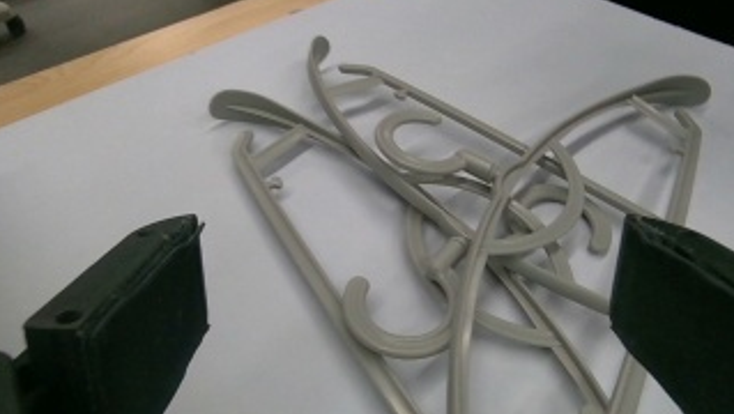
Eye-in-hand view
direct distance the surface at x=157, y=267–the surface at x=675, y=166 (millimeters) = 382
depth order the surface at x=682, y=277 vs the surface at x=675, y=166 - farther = surface at x=675, y=166
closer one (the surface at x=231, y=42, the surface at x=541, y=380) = surface at x=541, y=380
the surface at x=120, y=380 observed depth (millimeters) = 66
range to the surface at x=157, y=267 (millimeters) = 76
